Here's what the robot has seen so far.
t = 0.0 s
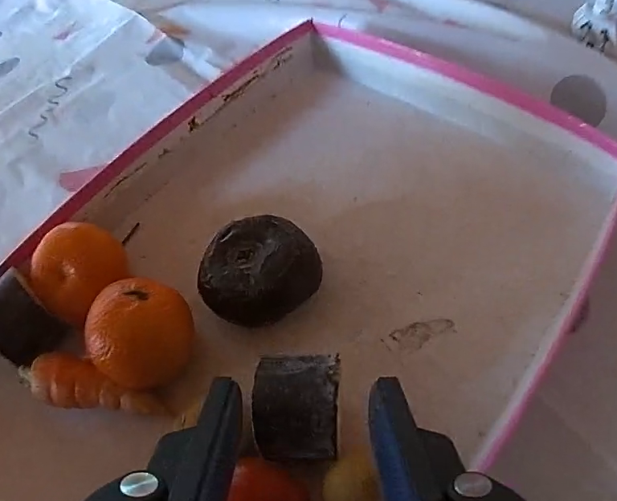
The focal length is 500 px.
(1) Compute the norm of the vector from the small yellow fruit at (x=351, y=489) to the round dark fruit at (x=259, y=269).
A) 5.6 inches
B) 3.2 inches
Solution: B) 3.2 inches
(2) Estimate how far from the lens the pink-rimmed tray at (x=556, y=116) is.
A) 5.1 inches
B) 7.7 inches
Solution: B) 7.7 inches
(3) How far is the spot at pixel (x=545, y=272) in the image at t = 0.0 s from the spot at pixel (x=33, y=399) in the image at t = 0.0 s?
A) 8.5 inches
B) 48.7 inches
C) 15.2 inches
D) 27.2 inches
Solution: A) 8.5 inches
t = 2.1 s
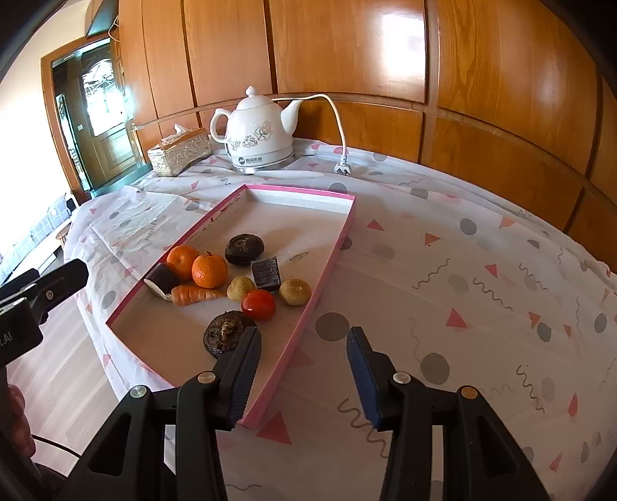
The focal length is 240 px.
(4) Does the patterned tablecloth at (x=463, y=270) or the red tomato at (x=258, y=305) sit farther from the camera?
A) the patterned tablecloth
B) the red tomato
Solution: A) the patterned tablecloth
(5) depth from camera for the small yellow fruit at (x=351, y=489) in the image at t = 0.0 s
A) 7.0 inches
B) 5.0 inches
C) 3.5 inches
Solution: B) 5.0 inches
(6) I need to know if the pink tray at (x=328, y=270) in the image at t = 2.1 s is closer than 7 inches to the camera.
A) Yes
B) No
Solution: B) No
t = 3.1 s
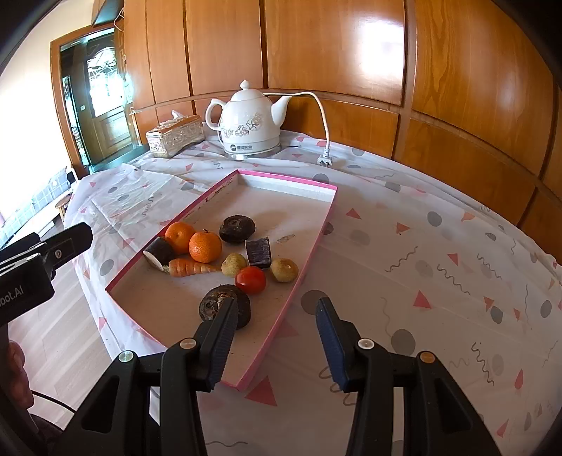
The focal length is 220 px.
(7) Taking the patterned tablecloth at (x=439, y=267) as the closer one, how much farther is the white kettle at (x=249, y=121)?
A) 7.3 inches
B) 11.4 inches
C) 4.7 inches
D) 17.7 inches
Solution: A) 7.3 inches
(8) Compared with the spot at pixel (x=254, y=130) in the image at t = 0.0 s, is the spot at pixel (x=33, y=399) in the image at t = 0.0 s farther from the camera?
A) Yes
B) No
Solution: B) No
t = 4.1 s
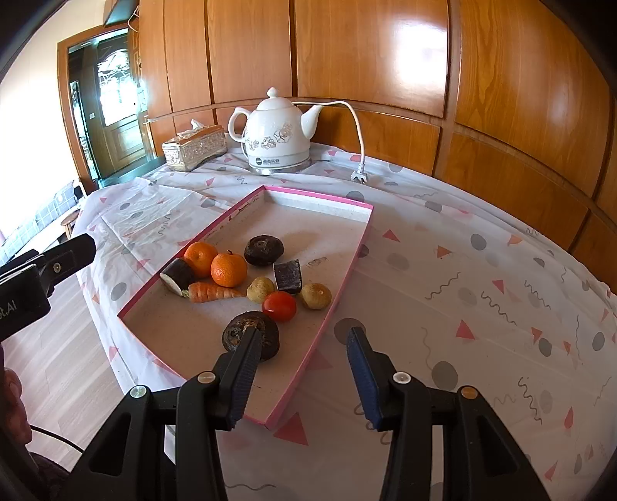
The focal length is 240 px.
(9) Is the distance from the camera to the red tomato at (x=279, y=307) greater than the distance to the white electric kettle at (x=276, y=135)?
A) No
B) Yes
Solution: A) No
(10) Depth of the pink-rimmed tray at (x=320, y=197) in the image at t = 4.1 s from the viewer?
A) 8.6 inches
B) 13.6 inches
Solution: B) 13.6 inches
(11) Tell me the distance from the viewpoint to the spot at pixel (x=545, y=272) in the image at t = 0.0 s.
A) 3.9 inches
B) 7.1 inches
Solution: B) 7.1 inches
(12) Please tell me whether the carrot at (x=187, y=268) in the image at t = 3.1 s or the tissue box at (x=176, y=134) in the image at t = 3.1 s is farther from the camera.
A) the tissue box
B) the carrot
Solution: A) the tissue box
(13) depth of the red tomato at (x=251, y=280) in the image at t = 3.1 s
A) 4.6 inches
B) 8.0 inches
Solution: B) 8.0 inches
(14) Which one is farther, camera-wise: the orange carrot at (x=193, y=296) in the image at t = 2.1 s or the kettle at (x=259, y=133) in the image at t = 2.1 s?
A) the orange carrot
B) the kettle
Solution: B) the kettle
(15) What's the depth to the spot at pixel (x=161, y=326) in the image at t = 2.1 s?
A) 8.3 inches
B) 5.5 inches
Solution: A) 8.3 inches
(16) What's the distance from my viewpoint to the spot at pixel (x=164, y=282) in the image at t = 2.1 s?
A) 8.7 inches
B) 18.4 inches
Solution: A) 8.7 inches
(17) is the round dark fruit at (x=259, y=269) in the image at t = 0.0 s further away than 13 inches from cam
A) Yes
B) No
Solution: B) No
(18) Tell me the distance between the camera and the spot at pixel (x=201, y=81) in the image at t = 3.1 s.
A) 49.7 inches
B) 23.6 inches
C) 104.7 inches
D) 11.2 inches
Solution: B) 23.6 inches
